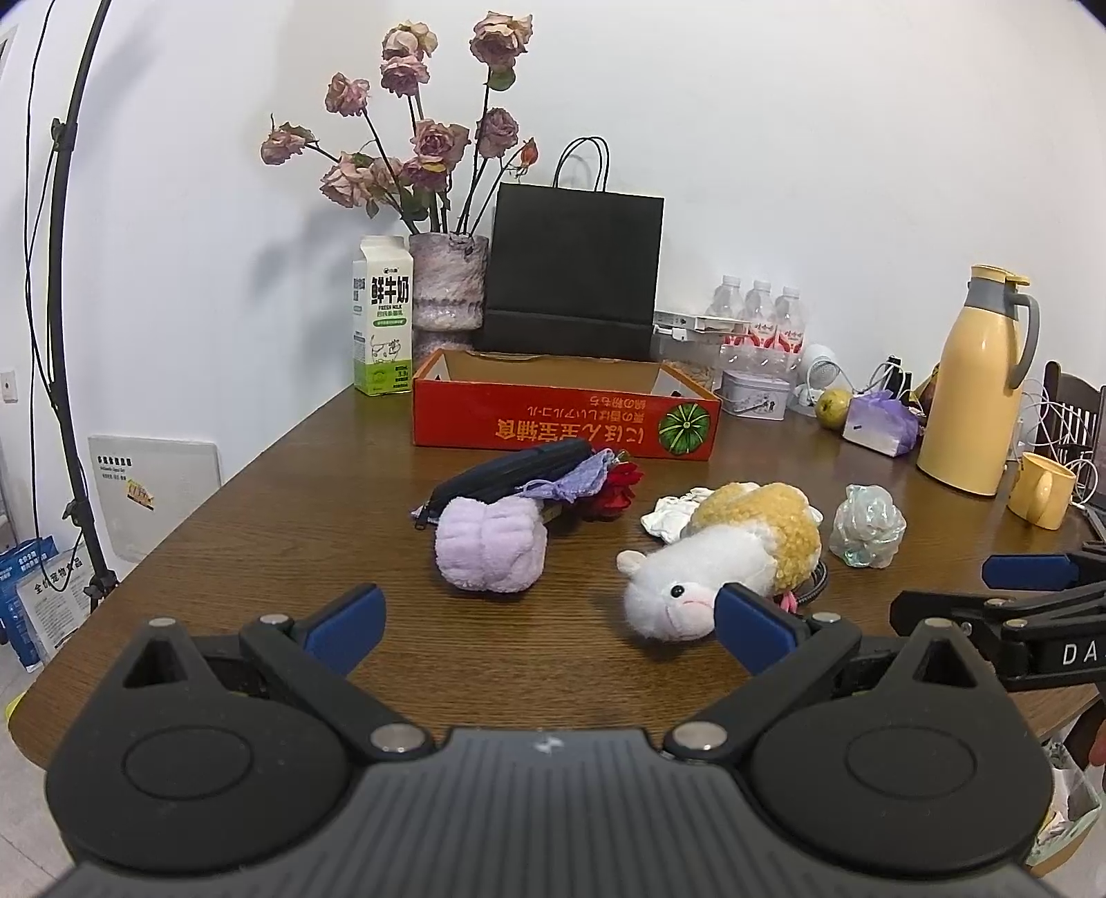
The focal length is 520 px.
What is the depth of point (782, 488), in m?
0.267
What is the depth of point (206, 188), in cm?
73.1
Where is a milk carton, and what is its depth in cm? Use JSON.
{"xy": [381, 278], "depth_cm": 67.0}
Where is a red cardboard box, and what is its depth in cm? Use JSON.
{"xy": [474, 400], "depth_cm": 51.6}
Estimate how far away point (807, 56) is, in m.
0.687
